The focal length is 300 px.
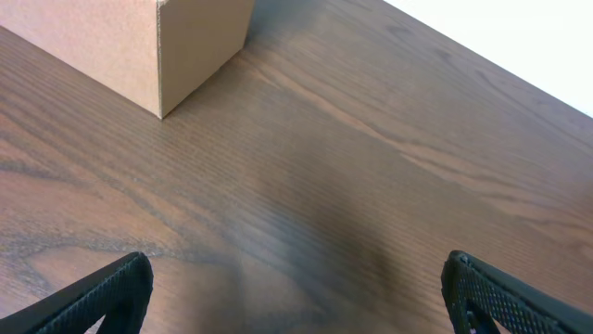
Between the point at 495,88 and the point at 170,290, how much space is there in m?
0.530

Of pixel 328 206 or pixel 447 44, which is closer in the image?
pixel 328 206

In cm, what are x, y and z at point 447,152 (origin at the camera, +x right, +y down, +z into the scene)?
(17.6, -1.5, 34.2)

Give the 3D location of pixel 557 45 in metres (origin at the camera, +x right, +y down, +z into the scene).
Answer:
(0.430, -0.195, 0.486)

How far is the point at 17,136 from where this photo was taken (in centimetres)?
19.9

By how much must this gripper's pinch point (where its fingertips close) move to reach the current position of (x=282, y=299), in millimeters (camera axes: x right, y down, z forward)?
(-7, 53, 103)

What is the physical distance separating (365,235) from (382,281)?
37 mm

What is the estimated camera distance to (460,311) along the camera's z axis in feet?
0.272

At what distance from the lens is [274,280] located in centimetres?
20.3

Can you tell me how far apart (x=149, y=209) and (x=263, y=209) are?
0.259ft

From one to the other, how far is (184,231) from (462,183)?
0.283m

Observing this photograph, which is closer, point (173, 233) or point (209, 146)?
point (173, 233)

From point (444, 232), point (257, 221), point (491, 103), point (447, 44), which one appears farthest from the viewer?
point (447, 44)

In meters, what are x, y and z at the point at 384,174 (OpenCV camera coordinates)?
(0.087, 0.009, 0.289)

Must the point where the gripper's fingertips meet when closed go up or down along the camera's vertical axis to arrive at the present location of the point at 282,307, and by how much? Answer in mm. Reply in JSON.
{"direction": "down", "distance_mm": 57}

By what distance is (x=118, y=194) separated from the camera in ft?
0.656

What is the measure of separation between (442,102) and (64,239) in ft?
1.379

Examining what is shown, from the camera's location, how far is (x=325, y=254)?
0.738ft

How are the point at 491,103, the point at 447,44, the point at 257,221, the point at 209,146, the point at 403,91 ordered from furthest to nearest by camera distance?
the point at 447,44 → the point at 491,103 → the point at 403,91 → the point at 209,146 → the point at 257,221

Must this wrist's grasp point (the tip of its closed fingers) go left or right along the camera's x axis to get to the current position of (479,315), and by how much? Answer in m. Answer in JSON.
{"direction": "right", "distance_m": 0.049}

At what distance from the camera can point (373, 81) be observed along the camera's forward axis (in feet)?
1.220

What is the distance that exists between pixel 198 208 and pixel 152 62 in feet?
0.338

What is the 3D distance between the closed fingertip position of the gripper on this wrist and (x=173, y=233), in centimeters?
13.1

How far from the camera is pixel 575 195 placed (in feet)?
1.249

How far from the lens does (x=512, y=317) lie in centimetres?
6.3

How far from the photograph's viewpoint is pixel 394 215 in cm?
26.6

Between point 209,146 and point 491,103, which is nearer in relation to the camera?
point 209,146
